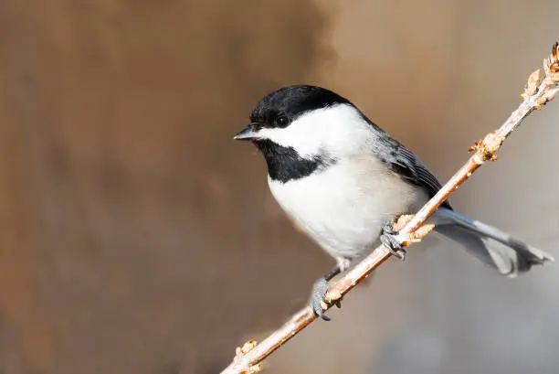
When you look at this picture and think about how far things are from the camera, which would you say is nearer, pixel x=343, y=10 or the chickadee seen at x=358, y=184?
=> The chickadee seen at x=358, y=184
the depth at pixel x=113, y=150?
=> About 18.3 inches
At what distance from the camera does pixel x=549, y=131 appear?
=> About 20.9 inches
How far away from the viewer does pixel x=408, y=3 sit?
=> About 20.4 inches
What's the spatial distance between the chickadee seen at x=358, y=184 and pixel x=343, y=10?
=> About 5.5 inches
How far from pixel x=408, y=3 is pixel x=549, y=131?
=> About 3.9 inches
